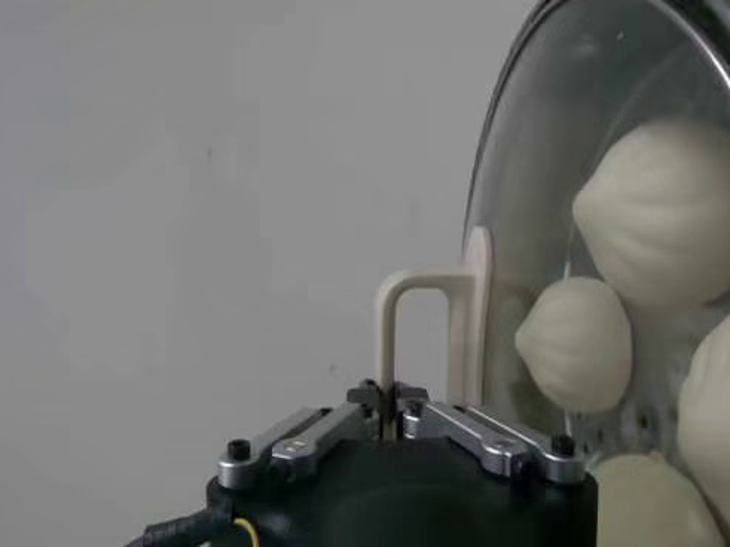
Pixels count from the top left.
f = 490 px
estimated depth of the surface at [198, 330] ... 0.517 m
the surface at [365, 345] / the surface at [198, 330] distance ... 0.178 m
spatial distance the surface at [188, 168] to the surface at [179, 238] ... 0.073 m
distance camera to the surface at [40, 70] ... 0.509 m
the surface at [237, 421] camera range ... 0.524 m
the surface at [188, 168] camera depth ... 0.507 m
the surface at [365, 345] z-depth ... 0.519 m
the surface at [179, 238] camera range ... 0.512 m
